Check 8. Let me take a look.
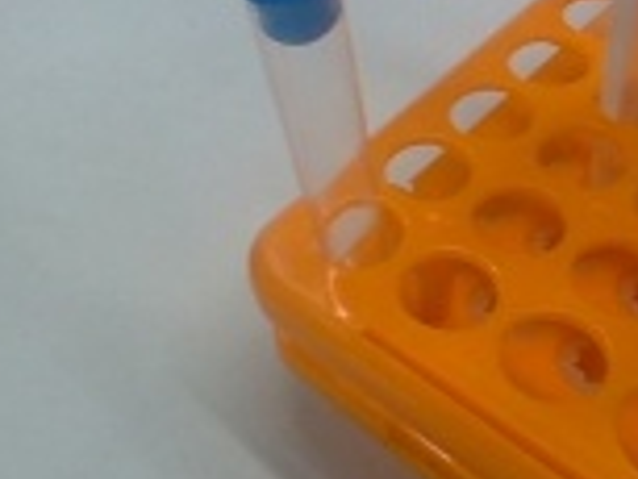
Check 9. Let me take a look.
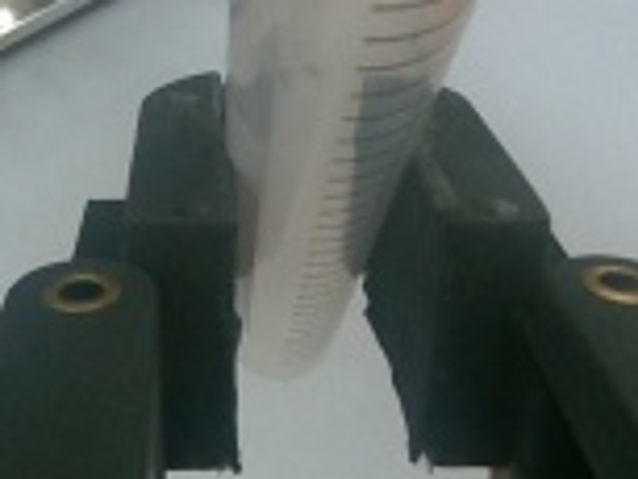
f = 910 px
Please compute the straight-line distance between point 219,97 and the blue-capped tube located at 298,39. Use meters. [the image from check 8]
0.163
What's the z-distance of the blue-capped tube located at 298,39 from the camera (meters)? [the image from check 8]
0.133
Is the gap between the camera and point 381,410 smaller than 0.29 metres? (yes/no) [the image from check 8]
yes
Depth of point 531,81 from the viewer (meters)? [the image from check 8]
0.214
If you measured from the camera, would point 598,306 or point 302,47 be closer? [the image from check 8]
point 302,47
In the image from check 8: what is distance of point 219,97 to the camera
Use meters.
0.292
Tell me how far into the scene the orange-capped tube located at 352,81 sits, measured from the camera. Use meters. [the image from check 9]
0.067
